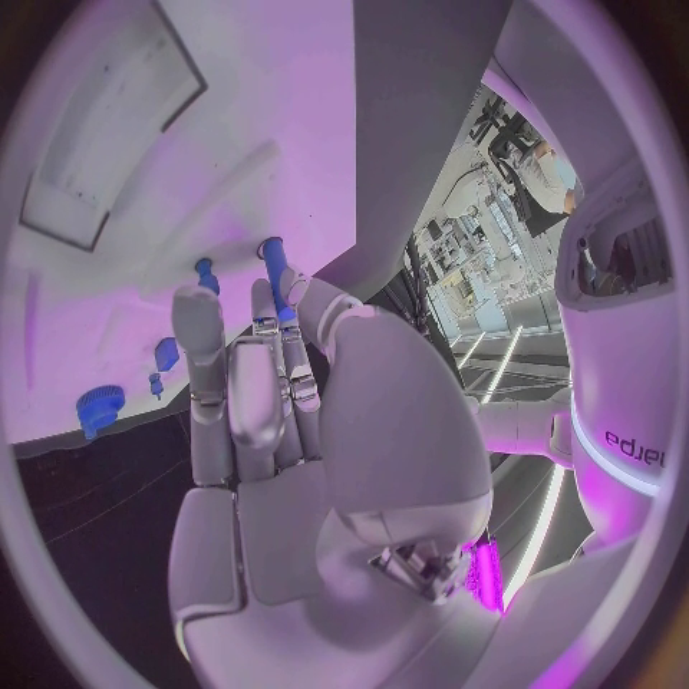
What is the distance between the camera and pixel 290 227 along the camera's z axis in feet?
0.46

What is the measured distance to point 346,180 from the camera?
0.13 meters

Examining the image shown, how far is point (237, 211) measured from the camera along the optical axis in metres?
0.10

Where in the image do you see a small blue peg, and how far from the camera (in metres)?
[274,267], 0.125 metres

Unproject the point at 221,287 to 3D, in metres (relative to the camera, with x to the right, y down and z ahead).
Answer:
(-0.094, -0.036, 0.138)

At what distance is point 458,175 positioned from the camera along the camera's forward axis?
6.054 feet

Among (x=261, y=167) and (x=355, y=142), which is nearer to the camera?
(x=261, y=167)

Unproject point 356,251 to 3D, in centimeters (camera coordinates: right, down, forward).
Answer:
(2.8, -10.6, 26.7)

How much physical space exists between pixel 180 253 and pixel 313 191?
95 millimetres

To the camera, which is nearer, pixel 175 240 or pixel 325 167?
pixel 175 240

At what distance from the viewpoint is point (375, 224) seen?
22.9cm

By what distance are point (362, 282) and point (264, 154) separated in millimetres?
360

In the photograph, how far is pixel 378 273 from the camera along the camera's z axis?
45.7 centimetres

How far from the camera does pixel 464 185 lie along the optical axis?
1.94m

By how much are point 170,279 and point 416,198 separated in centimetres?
28.9

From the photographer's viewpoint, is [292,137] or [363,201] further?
[363,201]

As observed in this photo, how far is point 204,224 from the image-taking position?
85mm

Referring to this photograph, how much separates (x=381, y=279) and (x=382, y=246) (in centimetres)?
22.2
